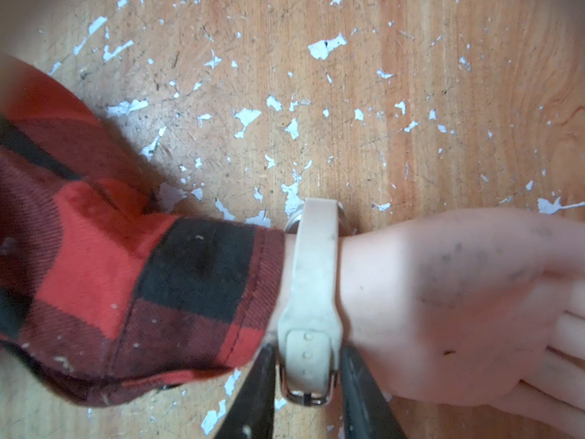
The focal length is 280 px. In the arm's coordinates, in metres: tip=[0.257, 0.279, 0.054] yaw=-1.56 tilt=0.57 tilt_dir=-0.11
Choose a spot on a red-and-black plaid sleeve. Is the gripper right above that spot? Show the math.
Red-and-black plaid sleeve: at (126, 297)
Going straight down, the gripper lands at: (310, 365)
Gap right in the picture ≈ -0.057 m
Gap up in the picture ≈ 0.025 m
Picture right, in the arm's axes = (cos(yaw), sin(yaw)) = (cos(-1.56), sin(-1.56)) = (0.011, -1.000)
Picture up, in the arm's axes = (-sin(yaw), cos(yaw)) = (1.000, 0.011)
Move = gap right · picture right + gap up · picture up = -0.057 · (0.011, -1.000) + 0.025 · (1.000, 0.011) = (0.024, 0.057) m
Goal = tip + move = (0.257, 0.279) + (0.024, 0.057) = (0.281, 0.336) m
Length of the move = √(0.024² + 0.057²) = 0.062 m
Lined up (within 0.02 m)? 0.062 ≥ 0.02, so no
